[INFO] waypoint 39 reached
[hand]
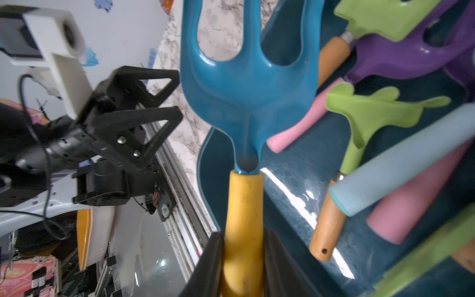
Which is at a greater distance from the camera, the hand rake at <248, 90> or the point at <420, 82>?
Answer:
The point at <420, 82>, it's more distant.
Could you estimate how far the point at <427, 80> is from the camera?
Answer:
Approximately 14.0 cm.
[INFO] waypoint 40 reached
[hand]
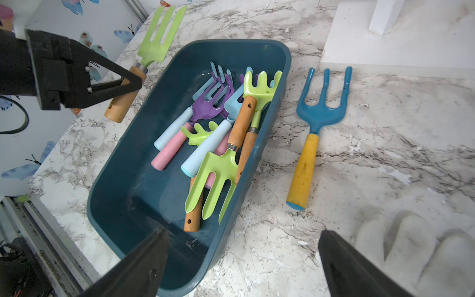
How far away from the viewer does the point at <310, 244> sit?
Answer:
20.8 cm from the camera.
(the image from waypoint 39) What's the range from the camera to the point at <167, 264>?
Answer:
I'd estimate 40.1 cm.
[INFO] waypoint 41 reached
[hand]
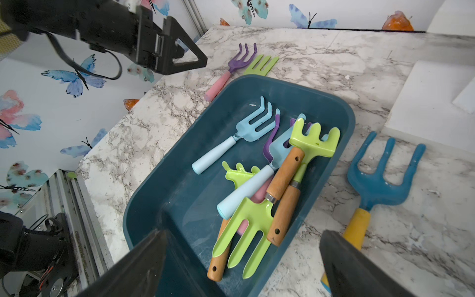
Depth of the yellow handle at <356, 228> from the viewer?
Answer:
Estimated at 20.7 cm.
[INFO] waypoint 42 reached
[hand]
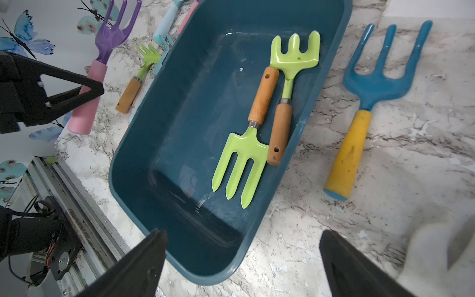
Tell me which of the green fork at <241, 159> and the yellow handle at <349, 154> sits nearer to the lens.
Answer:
The yellow handle is closest.
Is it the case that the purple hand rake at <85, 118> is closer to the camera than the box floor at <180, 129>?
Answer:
yes
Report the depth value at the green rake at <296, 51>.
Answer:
About 23.9 cm.
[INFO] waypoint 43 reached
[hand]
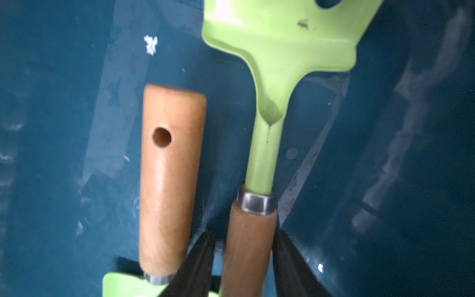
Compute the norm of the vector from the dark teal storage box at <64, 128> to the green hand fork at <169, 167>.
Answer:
My estimate is 6.9 cm.
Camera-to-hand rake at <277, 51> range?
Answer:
The camera is 7.3 cm from the hand rake at <277, 51>.
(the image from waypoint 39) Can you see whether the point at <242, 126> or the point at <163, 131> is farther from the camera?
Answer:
It would be the point at <163, 131>.
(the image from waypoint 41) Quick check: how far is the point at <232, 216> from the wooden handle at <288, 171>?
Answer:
Estimated: 10.1 cm.
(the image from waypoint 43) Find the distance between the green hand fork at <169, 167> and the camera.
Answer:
6.3 cm, roughly.
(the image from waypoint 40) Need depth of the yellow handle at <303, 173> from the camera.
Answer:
Somewhere near 22.0 cm.
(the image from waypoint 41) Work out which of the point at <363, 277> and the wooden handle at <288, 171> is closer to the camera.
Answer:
Closer: the point at <363, 277>
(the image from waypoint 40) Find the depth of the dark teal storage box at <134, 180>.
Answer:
32.0 cm or so.
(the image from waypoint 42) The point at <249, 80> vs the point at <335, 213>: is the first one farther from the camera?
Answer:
yes
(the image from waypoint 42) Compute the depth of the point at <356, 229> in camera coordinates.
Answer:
Depth: 18.2 cm.
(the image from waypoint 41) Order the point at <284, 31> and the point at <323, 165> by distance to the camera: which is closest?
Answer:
The point at <323, 165> is closest.
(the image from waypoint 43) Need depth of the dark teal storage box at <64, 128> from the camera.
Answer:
8.5 cm, roughly.
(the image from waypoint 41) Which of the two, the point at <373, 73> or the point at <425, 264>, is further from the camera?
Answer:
Looks like the point at <373, 73>.
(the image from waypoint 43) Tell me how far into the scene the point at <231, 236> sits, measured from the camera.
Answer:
Depth: 7.8 cm.
